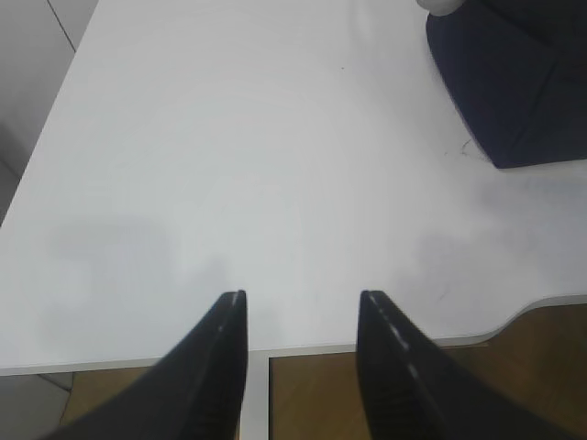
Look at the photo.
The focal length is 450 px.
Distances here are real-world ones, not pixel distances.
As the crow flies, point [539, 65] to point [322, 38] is 30.7 centimeters.
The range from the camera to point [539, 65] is 31.2 centimeters.
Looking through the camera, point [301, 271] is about 36.9 centimeters away.
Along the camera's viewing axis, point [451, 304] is 34.0 centimeters out.
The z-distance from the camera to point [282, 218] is 40.3 centimeters.
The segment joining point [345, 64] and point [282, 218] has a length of 22.8 centimeters.
